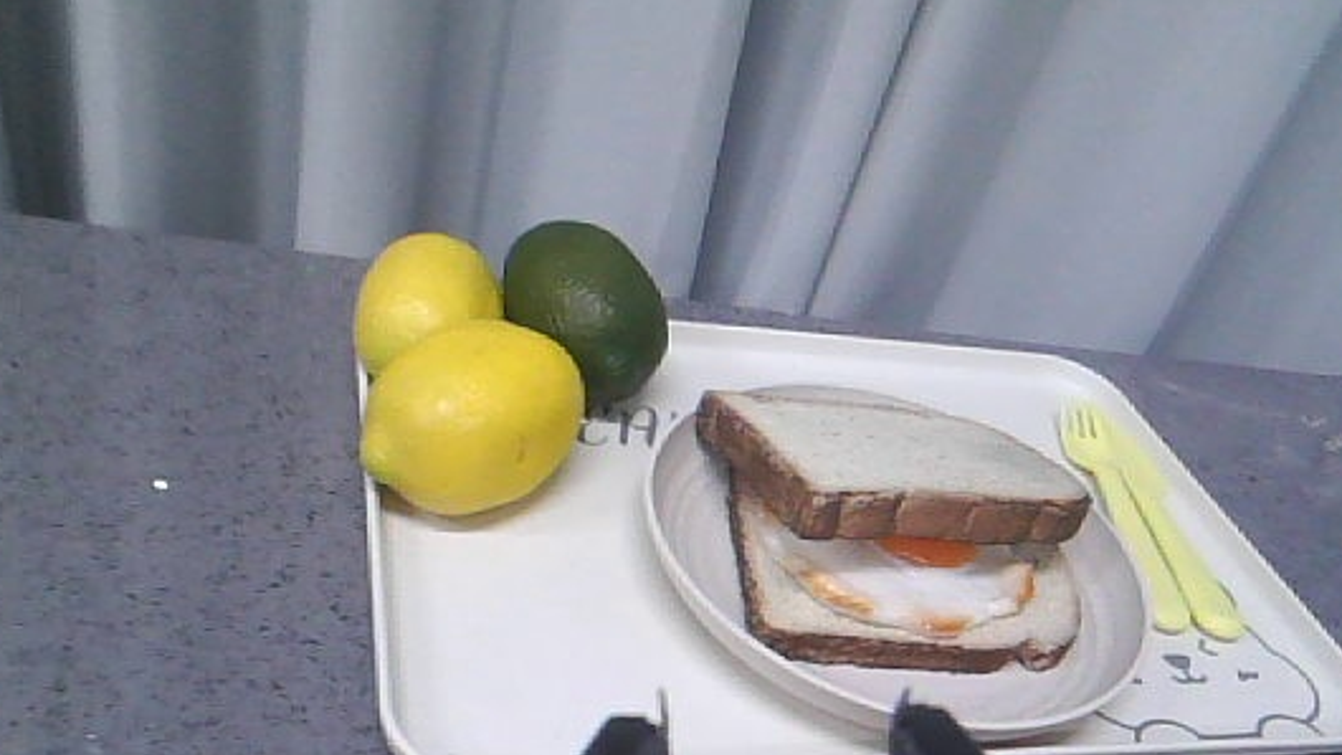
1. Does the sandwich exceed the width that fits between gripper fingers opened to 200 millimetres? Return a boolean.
false
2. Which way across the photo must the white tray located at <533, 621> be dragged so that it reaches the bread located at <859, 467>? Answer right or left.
right
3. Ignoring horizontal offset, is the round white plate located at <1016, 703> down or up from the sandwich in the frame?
down
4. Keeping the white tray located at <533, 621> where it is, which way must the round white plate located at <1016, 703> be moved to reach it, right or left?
left
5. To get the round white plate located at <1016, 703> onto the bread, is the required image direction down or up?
up
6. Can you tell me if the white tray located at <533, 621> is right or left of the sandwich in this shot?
left
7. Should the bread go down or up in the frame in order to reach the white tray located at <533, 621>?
down
